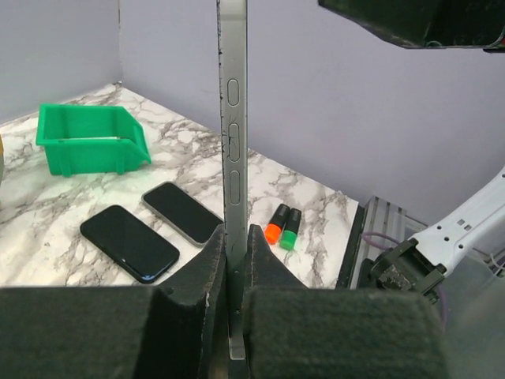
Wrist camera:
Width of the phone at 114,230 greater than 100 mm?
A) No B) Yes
A
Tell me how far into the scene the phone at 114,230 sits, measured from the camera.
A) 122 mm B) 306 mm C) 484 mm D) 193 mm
C
